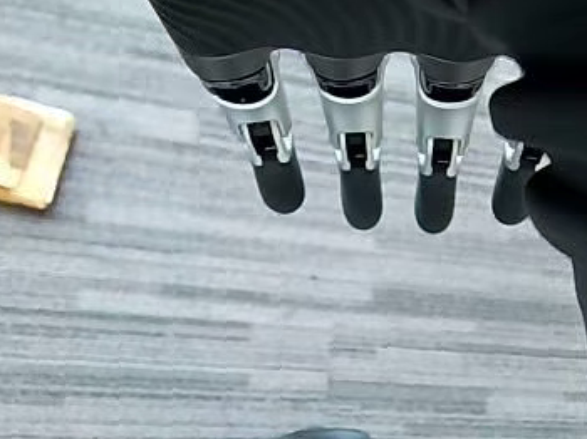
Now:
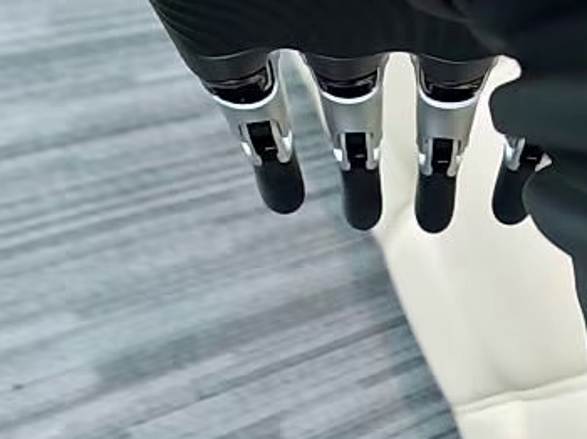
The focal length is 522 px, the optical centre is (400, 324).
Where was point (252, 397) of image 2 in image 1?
[475, 366]
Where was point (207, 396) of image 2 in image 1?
[443, 348]
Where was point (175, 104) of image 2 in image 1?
hidden
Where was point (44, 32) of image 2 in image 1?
hidden
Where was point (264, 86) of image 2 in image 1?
on the gripper
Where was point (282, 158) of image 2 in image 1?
on the gripper
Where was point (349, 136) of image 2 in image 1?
on the gripper
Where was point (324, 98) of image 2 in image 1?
on the gripper
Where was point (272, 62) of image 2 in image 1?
on the gripper
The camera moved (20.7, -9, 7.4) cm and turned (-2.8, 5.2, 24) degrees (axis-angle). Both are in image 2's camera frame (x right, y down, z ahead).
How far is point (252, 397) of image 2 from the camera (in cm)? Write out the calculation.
Same point in image 1: (475, 366)
Lens distortion: small
Corrected for the turn = (475, 366) rotated by (2.8, -5.2, -24) degrees = (434, 317)
Parallax in x = 434 − 252 = 182 px
Pixels from centre = 434 − 400 = 34 px
Depth = (focal length × move right − pixels from centre × move ahead) / parallax = (522 × 20.7 − 34 × 7.4) / 182 = (10805.4 − 251.6) / 182 = 10553.8 / 182 = 58.0 cm
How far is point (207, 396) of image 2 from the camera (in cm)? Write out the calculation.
Same point in image 1: (443, 348)
Lens distortion: small
Corrected for the turn = (443, 348) rotated by (2.8, -5.2, -24) degrees = (398, 313)
Parallax in x = 398 − 207 = 191 px
Pixels from centre = 398 − 400 = -2 px
Depth = (focal length × move right − pixels from centre × move ahead) / parallax = (522 × 20.7 − (-2) × 7.4) / 191 = (10805.4 − (-14.8)) / 191 = 10820.2 / 191 = 56.7 cm
